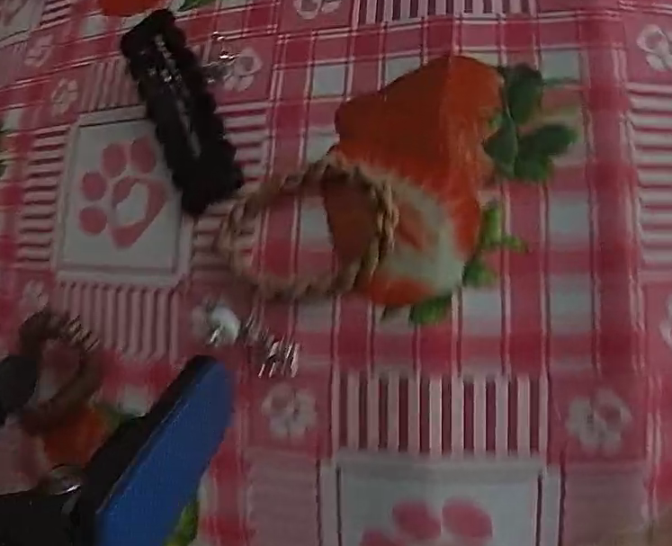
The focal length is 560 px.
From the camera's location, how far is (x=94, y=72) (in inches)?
8.92

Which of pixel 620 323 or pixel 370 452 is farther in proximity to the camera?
pixel 370 452

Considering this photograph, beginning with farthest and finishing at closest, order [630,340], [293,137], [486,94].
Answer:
[293,137]
[486,94]
[630,340]

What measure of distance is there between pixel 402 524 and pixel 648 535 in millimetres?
77

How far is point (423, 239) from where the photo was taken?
17.1cm

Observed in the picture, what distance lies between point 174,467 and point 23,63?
24.7cm

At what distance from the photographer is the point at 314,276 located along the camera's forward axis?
18.1 centimetres

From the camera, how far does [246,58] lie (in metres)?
0.201

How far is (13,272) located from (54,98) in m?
0.082

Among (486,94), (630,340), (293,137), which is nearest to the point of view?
(630,340)

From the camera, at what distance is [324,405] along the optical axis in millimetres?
176

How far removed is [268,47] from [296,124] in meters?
0.036

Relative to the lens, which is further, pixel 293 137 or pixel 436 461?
pixel 293 137

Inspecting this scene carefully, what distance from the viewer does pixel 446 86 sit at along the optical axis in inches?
6.83

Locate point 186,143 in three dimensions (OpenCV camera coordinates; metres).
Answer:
(-0.056, -0.046, 0.196)

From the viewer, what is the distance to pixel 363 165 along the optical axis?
0.179m

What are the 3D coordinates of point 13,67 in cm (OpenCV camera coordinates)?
(-18.1, -10.1, 25.0)

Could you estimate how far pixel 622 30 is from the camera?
0.156 meters

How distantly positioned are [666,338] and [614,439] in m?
0.035

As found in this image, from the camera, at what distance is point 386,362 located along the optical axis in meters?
0.170

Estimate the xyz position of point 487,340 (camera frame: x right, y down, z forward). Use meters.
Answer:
(0.045, 0.021, 0.162)

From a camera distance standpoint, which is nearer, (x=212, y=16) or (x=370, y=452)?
(x=370, y=452)

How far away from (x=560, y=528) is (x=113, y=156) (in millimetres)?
214
